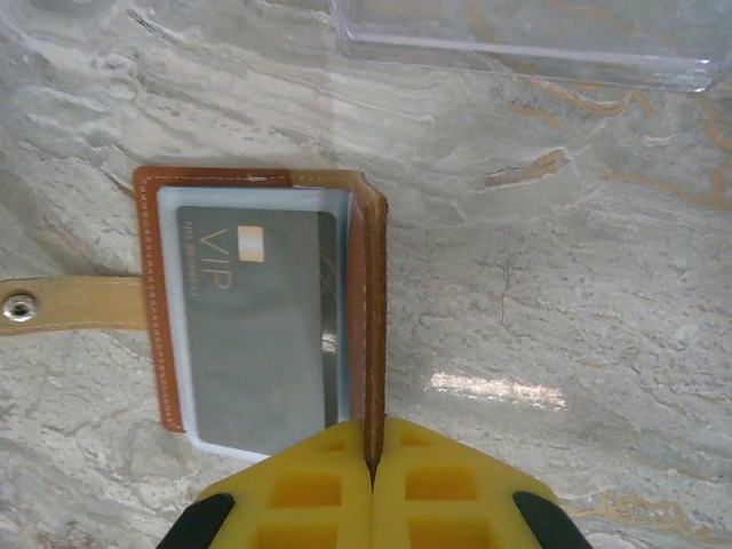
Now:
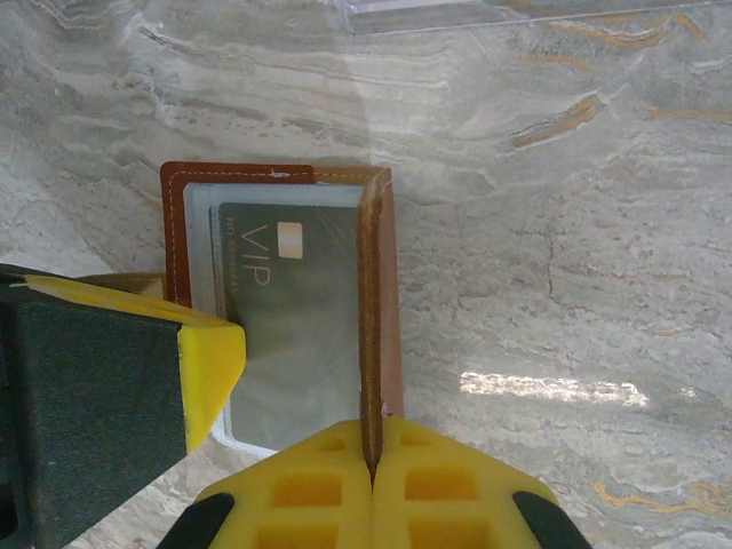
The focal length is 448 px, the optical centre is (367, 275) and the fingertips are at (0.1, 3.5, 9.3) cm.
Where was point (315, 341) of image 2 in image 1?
[276, 344]
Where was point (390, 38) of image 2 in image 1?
[384, 67]
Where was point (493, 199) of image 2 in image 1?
[461, 230]
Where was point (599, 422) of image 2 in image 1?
[531, 437]
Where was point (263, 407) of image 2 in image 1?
[227, 408]
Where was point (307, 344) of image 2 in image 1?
[268, 347]
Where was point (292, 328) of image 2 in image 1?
[253, 332]
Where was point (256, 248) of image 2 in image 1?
[217, 252]
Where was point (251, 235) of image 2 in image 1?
[210, 238]
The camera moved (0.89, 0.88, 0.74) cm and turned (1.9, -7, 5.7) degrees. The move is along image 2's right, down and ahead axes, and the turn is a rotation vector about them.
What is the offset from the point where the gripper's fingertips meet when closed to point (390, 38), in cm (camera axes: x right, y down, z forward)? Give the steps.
Same point in image 1: (384, 67)
Lens distortion: small
Without the rotation = (384, 67) rotated by (-1.9, 7, -5.7) degrees = (419, 80)
Parallax in y = 80 - 38 = 42 px
Pixels from centre = 80 - 275 = -195 px
Depth = (focal length * move down - pixels from centre * move ahead) / parallax = (448 * 0.88 - (-195) * 0.74) / 42 = (394.24 - (-144.3)) / 42 = 538.54 / 42 = 12.8 cm
Right of the camera = (x - centre x) * depth / focal length = (390 - 367) * 12.8 / 448 = 0.7 cm
Down from the camera = (y - centre y) * depth / focal length = (38 - 275) * 12.8 / 448 = -6.8 cm
Offset = (right, down, depth) - fingertips = (0.7, -6.8, 12.8) - (0.1, 3.5, 9.3) = (0.6, -10.3, 3.5) cm
If I closed now, would that point be between the fingertips? no
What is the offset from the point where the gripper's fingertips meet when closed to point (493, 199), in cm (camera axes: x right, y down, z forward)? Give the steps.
Same point in image 1: (461, 230)
Lens distortion: small
Without the rotation = (461, 230) rotated by (-1.9, 7, -5.7) degrees = (515, 232)
Parallax in y = 232 - 199 = 33 px
Pixels from centre = 232 - 275 = -43 px
Depth = (focal length * move down - pixels from centre * move ahead) / parallax = (448 * 0.88 - (-43) * 0.74) / 33 = (394.24 - (-31.82)) / 33 = 426.06 / 33 = 12.9 cm
Right of the camera = (x - centre x) * depth / focal length = (493 - 367) * 12.9 / 448 = 3.6 cm
Down from the camera = (y - centre y) * depth / focal length = (199 - 275) * 12.9 / 448 = -2.2 cm
Offset = (right, down, depth) - fingertips = (3.6, -2.2, 12.9) - (0.1, 3.5, 9.3) = (3.5, -5.7, 3.6) cm
If I closed now, would that point be between the fingertips? no
